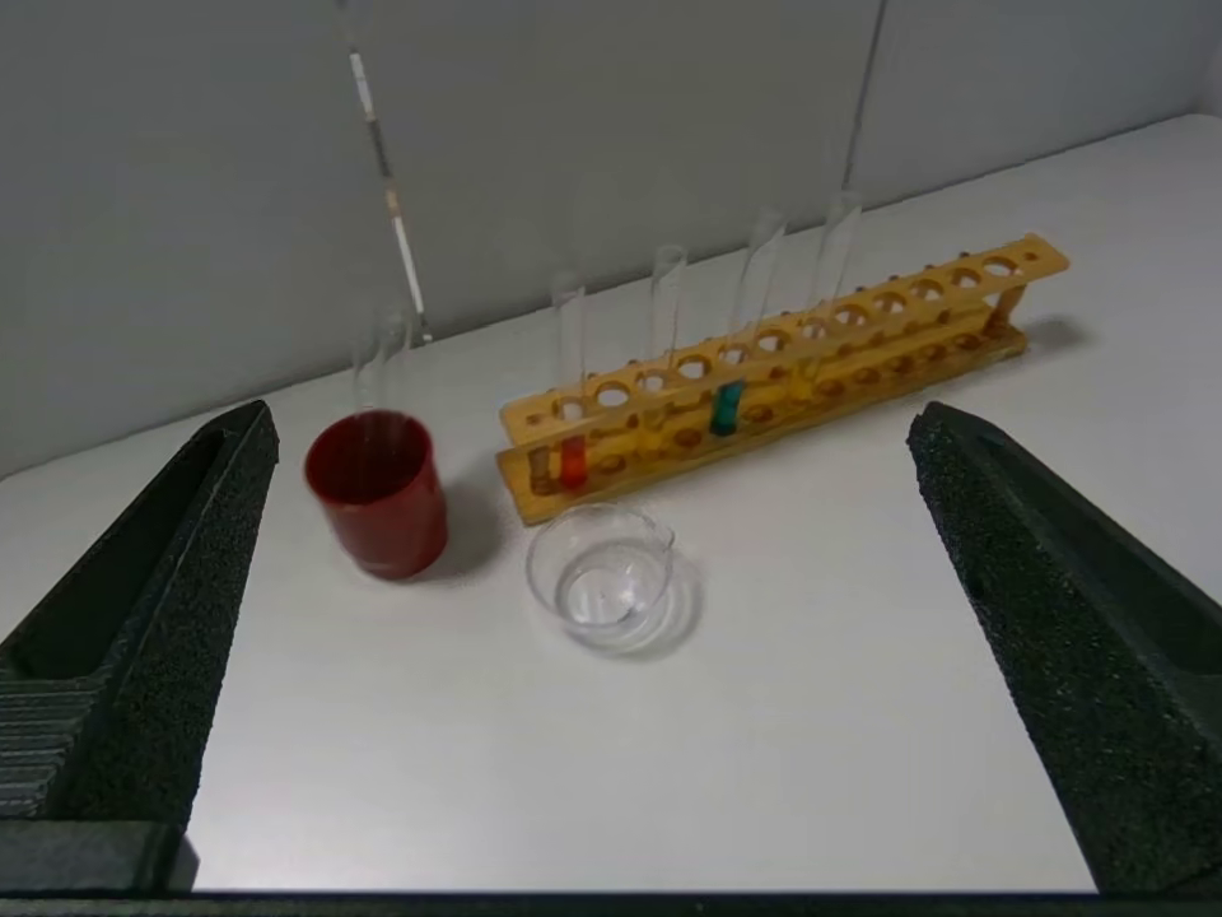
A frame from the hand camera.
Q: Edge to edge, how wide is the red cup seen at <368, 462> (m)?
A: 0.071 meters
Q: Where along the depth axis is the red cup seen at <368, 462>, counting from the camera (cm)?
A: 54.6 centimeters
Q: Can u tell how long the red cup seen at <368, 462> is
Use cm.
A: 11.0 centimeters
